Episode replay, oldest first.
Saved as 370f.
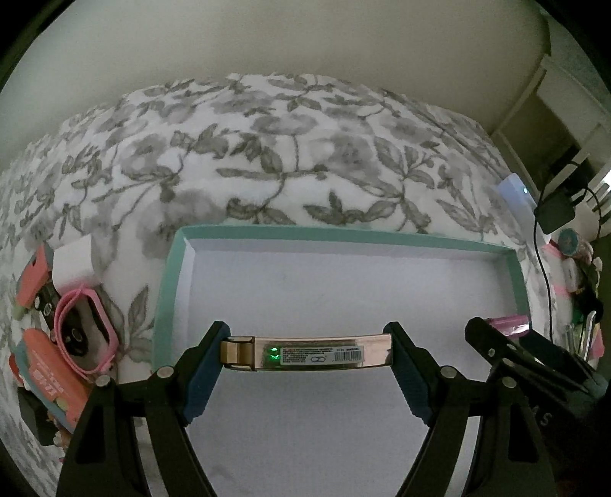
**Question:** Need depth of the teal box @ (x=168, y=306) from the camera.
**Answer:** 0.119 m

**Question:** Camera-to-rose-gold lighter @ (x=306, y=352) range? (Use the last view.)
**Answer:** 0.097 m

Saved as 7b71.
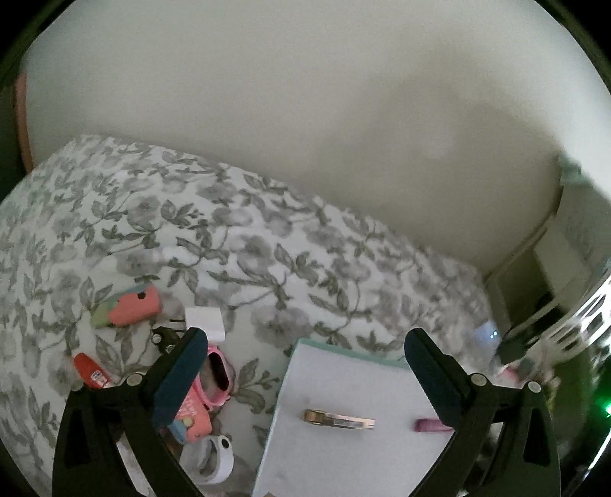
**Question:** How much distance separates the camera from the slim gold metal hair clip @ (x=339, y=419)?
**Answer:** 0.208 m

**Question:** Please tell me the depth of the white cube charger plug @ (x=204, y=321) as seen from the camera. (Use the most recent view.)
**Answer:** 0.227 m

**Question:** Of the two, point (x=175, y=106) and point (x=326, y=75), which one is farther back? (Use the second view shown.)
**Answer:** point (x=175, y=106)

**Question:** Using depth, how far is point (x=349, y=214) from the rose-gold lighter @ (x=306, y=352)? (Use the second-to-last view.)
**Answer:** 0.121 m

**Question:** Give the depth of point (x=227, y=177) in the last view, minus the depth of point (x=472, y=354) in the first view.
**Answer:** 0.272 m

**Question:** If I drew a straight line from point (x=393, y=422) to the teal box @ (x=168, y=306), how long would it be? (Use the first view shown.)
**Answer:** 0.164 m

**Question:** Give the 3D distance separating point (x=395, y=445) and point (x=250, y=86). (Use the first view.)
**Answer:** 0.414 m

